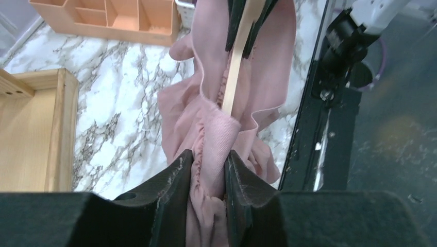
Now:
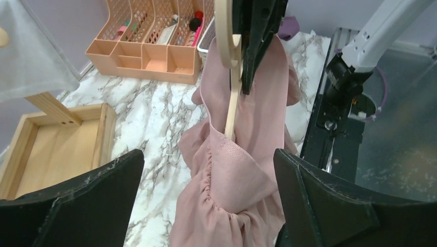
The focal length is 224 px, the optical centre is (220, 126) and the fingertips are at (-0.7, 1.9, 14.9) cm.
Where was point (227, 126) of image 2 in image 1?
[226, 96]
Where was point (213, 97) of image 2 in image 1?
[209, 59]
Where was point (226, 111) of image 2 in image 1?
[222, 77]
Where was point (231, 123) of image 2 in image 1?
[232, 93]
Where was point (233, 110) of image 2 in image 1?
[235, 76]
